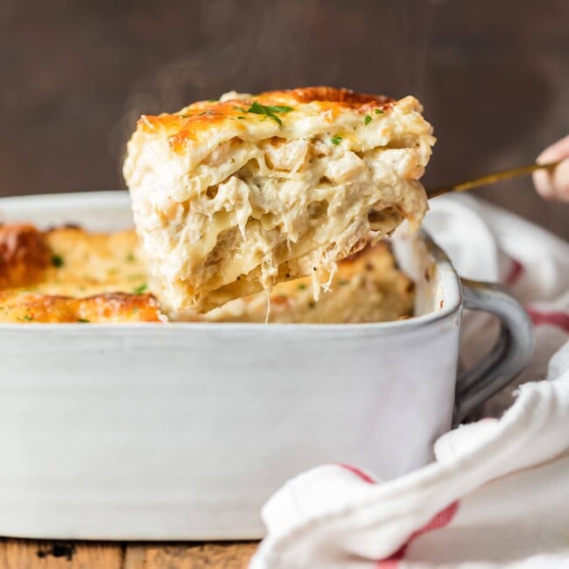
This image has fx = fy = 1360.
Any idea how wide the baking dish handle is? 29 mm.
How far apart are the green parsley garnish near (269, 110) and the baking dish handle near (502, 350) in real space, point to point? 120 mm.
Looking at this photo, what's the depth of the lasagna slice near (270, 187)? 428 mm.
